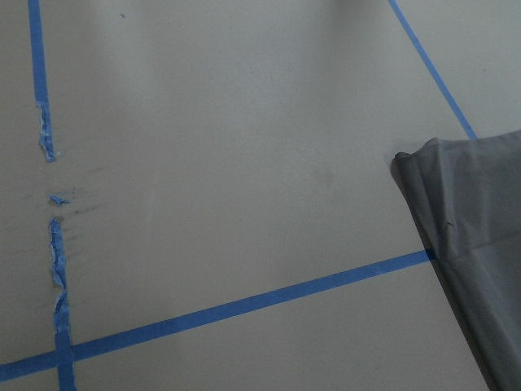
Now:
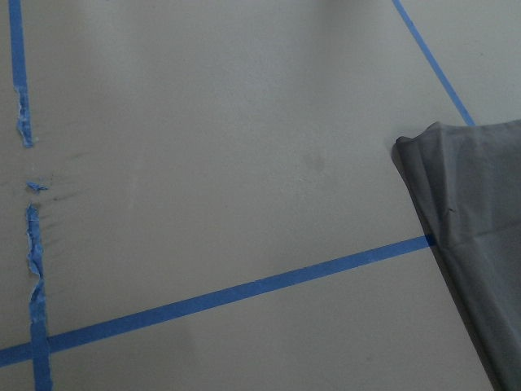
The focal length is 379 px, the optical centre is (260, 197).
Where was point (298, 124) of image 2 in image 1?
[308, 139]
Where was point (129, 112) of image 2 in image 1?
[146, 127]
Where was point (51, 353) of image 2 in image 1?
[75, 361]
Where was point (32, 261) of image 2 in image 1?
[55, 272]
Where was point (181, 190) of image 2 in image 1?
[196, 203]
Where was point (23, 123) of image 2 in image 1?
[45, 138]
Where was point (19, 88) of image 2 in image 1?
[41, 103]
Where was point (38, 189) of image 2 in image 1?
[61, 202]
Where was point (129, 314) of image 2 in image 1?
[148, 324]
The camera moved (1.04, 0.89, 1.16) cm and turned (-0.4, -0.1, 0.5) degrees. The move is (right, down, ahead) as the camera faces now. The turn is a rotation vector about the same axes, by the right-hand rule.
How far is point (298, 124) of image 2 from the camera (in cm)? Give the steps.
Match in image 1: (308, 139)
Lens distortion: small
Corrected for the turn = (308, 139) rotated by (0.4, 0.1, -0.5) degrees = (308, 136)
Disparity in y = 136 - 124 = 12 px
Pixels from centre = 136 - 197 = -61 px
Depth = (focal length * move down - pixels from centre * move ahead) / disparity = (379 * 0.89 - (-61) * 1.16) / 12 = (337.31 - (-70.76)) / 12 = 408.07 / 12 = 34.0 cm
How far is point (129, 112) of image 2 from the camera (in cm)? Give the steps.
Match in image 1: (146, 127)
Lens distortion: small
Corrected for the turn = (146, 127) rotated by (0.4, 0.1, -0.5) degrees = (146, 125)
Disparity in x = 146 - 129 = 17 px
Pixels from centre = 146 - 260 = -114 px
Depth = (focal length * move right - pixels from centre * move ahead) / disparity = (379 * 1.04 - (-114) * 1.16) / 17 = (394.16 - (-132.24)) / 17 = 526.4 / 17 = 31.0 cm
